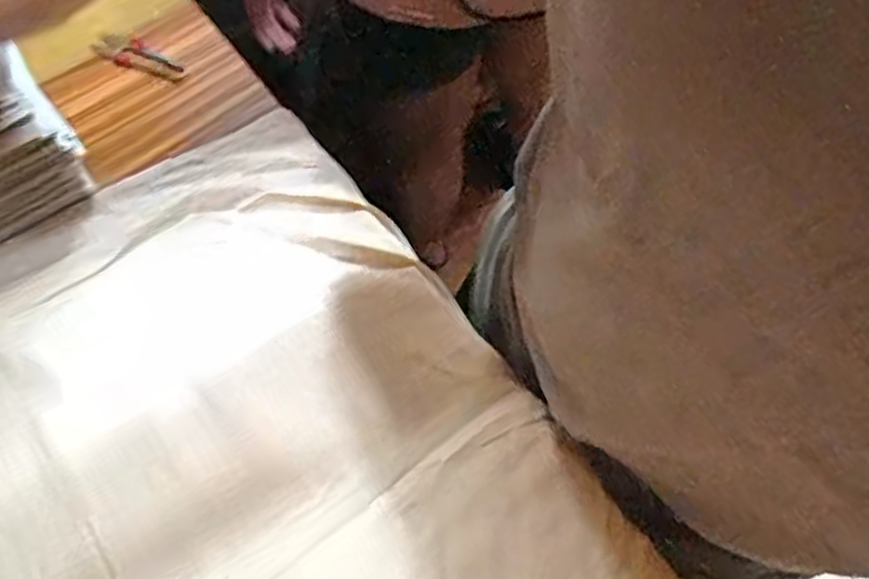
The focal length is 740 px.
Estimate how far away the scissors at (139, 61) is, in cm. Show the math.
Edge pixels: (91, 46), (186, 73)
Actual span across the line of sight ~ 9.3 cm
Span in pixels = sqrt((186 - 91)**2 + (73 - 46)**2) = 99 px
Distance = focal length * actual span / span in pixels = 740 * 9.3 / 99 = 69.5 cm
